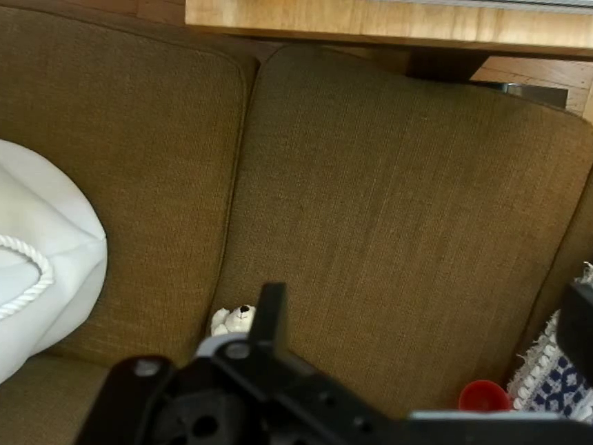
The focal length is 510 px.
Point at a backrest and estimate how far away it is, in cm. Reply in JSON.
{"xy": [412, 178], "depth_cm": 80.8}
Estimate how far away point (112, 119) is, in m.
0.833
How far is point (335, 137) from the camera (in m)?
0.817
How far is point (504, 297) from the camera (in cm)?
82.3
